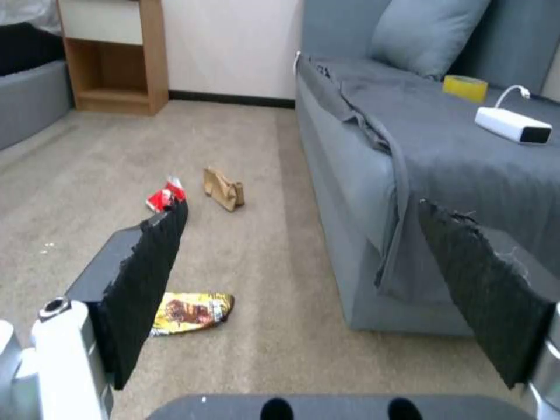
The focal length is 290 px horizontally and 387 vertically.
Q: Does the gap between the lens and point (242, 159) exceed 1.8 meters? (yes/no)
A: No.
Q: Does the gap between the lens and point (150, 59) exceed 2 meters? (yes/no)
A: No.
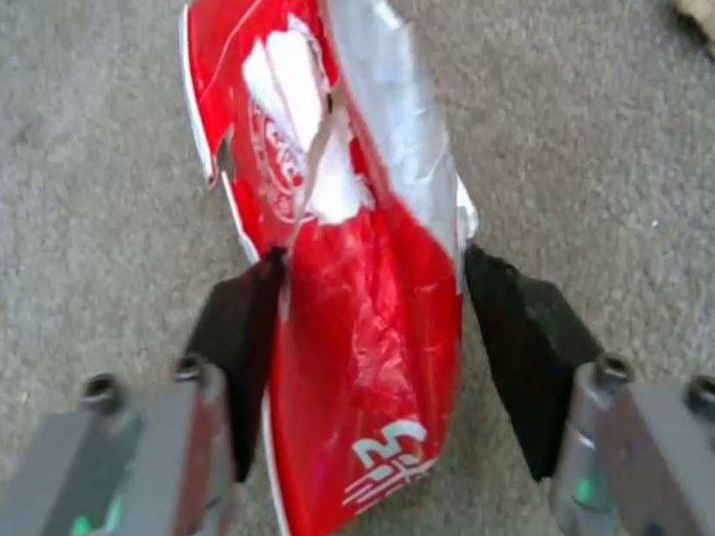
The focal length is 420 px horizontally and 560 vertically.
Q: Does the gap between the lens and point (27, 485) exceed 0.1 meters? (yes/no)
A: No.
Q: Does the gap between the lens and point (256, 304) exceed 0.22 meters? (yes/no)
A: No.
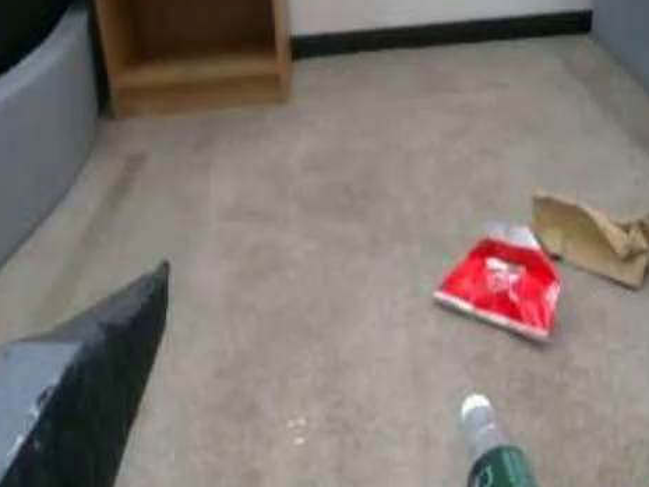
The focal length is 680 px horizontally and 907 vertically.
Q: Does the gap between the lens and point (165, 233) exceed 3 meters? (yes/no)
A: No.
Q: Does the gap between the lens and point (406, 122) exceed 0.9 meters? (yes/no)
A: Yes.
